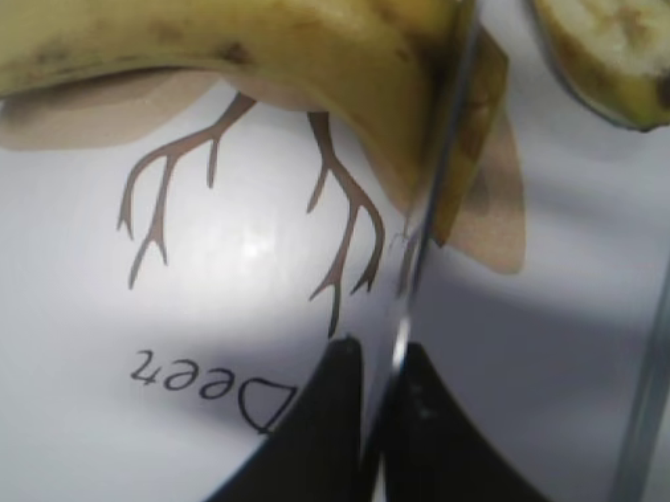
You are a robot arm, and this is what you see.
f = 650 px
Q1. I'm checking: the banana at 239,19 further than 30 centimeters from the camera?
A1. nope

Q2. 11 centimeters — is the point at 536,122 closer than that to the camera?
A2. nope

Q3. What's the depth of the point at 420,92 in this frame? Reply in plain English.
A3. Along the camera's viewing axis, the point at 420,92 is 13.6 centimeters out.

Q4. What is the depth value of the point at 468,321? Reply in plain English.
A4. The range from the camera to the point at 468,321 is 17.2 centimeters.

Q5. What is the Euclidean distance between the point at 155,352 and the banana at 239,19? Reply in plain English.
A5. The 3D distance between the point at 155,352 and the banana at 239,19 comes to 9.0 centimeters.

